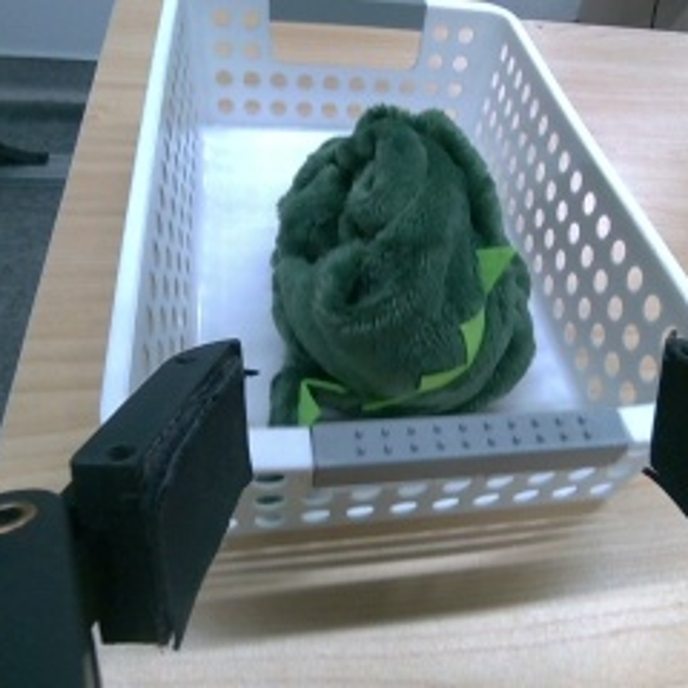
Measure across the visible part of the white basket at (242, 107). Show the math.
Actual span ≈ 17.0 cm
Opposite edges: (121, 266), (675, 266)
Span in pixels = 675 - 121 = 554 px
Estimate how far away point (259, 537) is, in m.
0.20
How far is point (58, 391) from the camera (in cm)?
22.9
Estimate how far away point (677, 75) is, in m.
0.48
